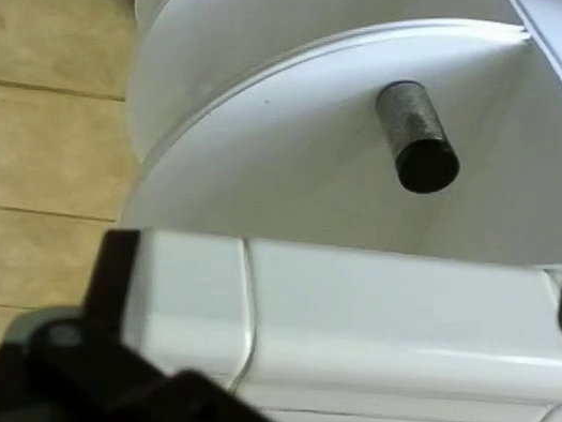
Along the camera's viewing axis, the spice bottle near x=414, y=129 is 60.7 cm out.
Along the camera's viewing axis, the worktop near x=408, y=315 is 38.6 cm out.
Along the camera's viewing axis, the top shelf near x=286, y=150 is 68.3 cm out.
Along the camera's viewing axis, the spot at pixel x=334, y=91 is 64.4 cm out.
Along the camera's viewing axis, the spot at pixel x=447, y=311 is 39.3 cm out.
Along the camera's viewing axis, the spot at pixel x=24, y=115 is 136.2 cm out.
